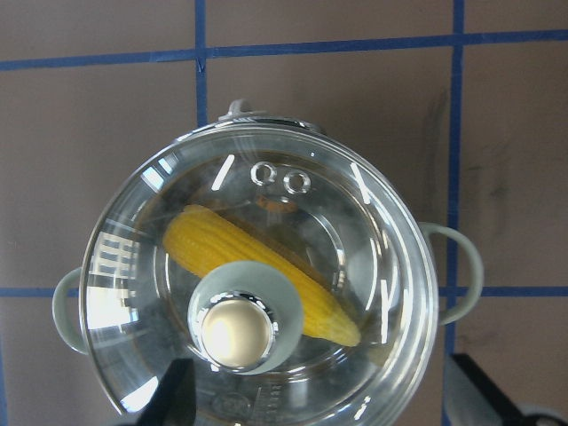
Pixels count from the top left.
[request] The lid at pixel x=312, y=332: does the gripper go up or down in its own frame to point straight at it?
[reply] down
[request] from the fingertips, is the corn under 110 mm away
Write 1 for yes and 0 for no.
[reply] 0
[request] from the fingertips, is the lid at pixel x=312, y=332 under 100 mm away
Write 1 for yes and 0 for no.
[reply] 0
